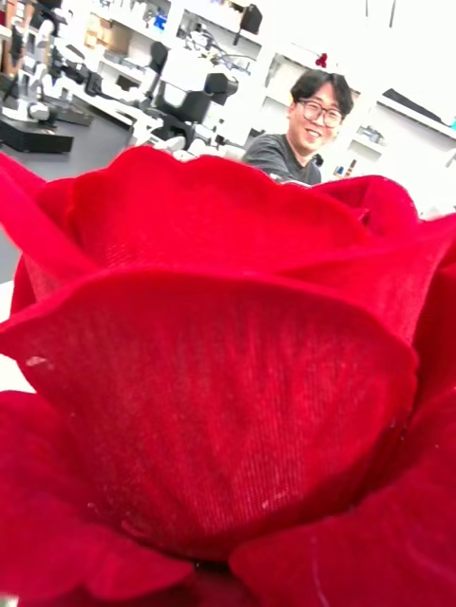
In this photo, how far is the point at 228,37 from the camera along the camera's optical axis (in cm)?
520.4

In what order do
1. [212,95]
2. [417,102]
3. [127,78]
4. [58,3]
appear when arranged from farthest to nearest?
[127,78]
[417,102]
[58,3]
[212,95]

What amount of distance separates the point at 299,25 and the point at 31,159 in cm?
404.1

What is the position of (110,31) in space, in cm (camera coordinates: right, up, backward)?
(-175.0, 414.8, -559.8)

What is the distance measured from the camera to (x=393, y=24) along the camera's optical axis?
455.8cm

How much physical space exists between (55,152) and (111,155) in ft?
2.97

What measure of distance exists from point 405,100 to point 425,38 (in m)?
0.68

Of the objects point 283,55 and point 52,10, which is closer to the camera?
point 52,10

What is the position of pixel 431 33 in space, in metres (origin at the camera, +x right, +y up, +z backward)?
(2.481, 3.266, -4.443)

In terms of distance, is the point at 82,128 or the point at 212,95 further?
the point at 82,128

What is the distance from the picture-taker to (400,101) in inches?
187.81

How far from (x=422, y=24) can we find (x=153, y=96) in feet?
13.65

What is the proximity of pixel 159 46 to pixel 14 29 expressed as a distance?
6.567 ft

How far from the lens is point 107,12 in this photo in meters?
5.46

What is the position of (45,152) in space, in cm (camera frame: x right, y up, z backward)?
(-168.7, 141.9, -345.0)

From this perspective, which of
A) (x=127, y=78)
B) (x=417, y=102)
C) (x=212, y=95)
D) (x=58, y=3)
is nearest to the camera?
(x=212, y=95)

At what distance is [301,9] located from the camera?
485.7cm

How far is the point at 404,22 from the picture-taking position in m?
4.50

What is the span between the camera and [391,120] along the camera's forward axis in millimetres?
4824

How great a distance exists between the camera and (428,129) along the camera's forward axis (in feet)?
15.42

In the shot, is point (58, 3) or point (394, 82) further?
point (394, 82)

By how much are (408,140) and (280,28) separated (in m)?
2.30

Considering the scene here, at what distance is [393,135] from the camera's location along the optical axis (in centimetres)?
485.2
